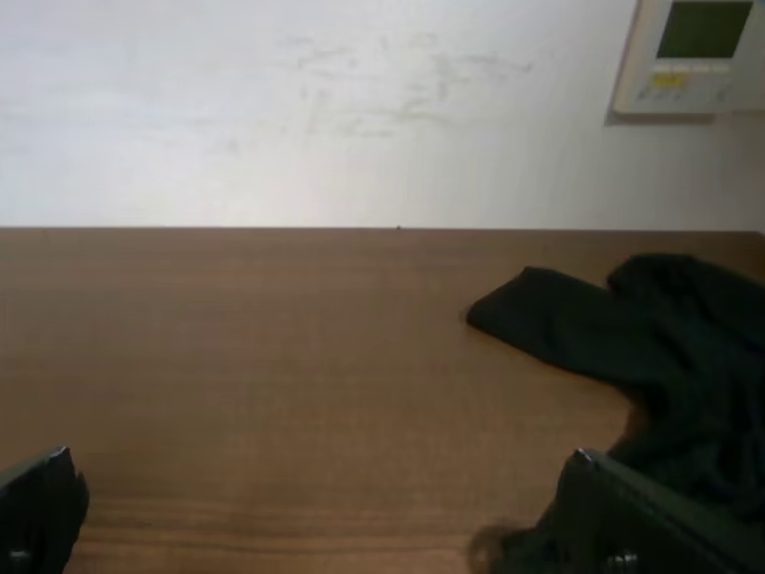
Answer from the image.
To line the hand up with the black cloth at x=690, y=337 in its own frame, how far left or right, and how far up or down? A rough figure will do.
It's 29 centimetres right and 14 centimetres down.

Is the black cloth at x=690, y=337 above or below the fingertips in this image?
In the image, the black cloth at x=690, y=337 is above the fingertips.

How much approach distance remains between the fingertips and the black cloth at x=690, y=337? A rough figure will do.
28 centimetres or so.

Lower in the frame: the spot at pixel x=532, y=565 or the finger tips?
The spot at pixel x=532, y=565 is lower in the frame.

